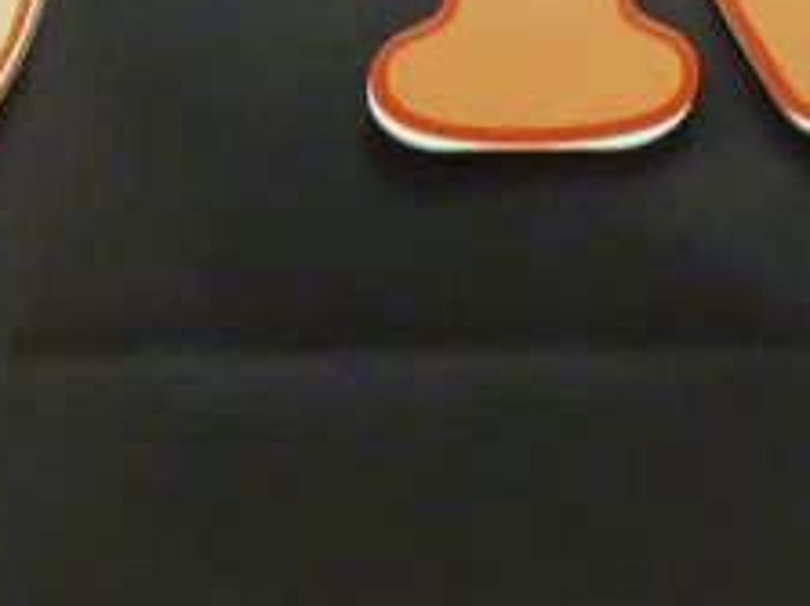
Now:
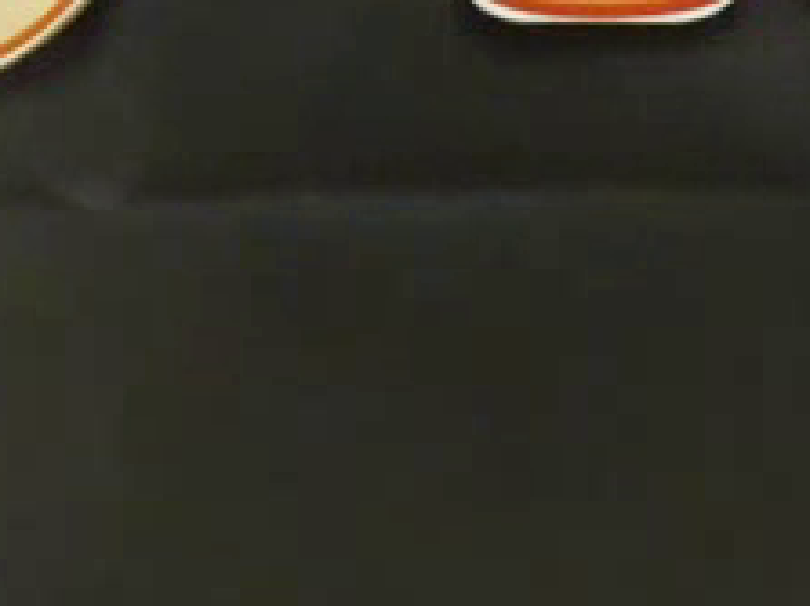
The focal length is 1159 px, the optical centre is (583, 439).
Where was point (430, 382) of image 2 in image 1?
[331, 568]
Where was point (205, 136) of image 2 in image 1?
[90, 278]
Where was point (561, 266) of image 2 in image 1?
[484, 431]
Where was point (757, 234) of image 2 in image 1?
[716, 390]
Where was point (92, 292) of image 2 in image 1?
out of view
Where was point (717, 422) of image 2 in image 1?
out of view
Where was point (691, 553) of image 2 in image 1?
out of view
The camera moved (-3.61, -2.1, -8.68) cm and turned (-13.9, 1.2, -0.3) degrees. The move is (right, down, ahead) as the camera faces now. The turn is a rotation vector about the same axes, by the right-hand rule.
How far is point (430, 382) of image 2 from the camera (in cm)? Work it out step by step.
Same point in image 1: (331, 568)
Lens distortion: too large to triangulate
Depth by eye ≈ 51.3 cm
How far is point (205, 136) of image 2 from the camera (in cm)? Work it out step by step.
Same point in image 1: (90, 278)
Lens distortion: too large to triangulate
Depth by eye ≈ 47.8 cm
